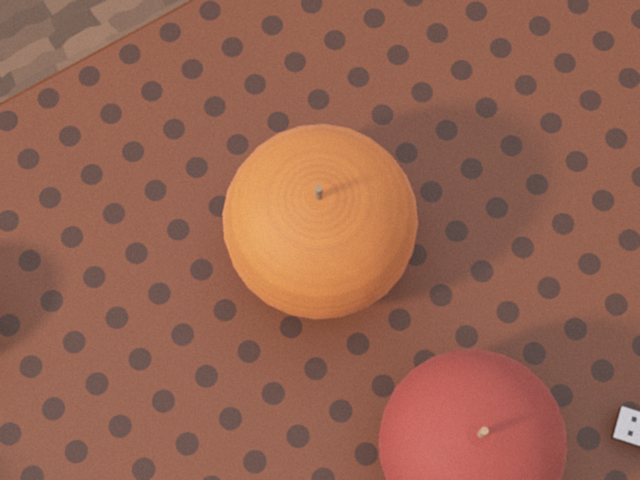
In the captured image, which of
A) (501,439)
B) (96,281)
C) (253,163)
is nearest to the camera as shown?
(501,439)

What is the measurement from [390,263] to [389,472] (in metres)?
0.07

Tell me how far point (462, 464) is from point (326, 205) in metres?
0.10

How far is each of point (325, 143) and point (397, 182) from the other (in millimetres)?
28

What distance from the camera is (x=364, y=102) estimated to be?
50.9cm

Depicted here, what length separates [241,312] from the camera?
489 mm

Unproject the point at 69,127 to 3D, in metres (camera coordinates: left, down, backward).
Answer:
(0.099, -0.044, -0.508)

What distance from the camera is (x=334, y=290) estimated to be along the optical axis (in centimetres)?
43.9

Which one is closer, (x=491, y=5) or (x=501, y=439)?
(x=501, y=439)

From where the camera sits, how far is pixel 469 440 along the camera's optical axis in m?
0.42

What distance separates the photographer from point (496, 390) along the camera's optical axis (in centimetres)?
42.4

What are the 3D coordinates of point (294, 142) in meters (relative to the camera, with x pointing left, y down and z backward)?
(0.009, -0.034, -0.445)

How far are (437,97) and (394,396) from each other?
130 millimetres

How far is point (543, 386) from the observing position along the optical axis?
438 millimetres

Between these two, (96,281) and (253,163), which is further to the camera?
(96,281)

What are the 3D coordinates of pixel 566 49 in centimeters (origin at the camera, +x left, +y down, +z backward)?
(-9.8, -7.6, -51.3)

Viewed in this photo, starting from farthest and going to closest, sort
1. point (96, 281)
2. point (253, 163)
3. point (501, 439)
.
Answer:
point (96, 281) > point (253, 163) > point (501, 439)

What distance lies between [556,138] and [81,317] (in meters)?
0.20

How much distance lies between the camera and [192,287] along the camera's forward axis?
0.49 meters

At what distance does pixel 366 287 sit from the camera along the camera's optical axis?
44.3 centimetres

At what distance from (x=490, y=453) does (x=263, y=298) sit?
97mm

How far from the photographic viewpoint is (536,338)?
48.5 centimetres

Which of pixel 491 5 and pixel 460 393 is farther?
pixel 491 5
